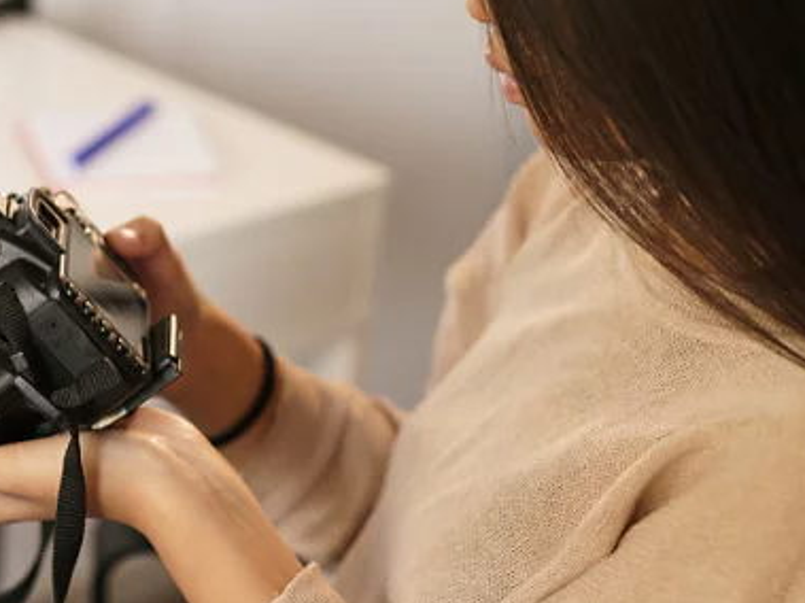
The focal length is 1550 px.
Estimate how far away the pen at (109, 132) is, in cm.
112.2
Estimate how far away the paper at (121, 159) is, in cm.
111.1
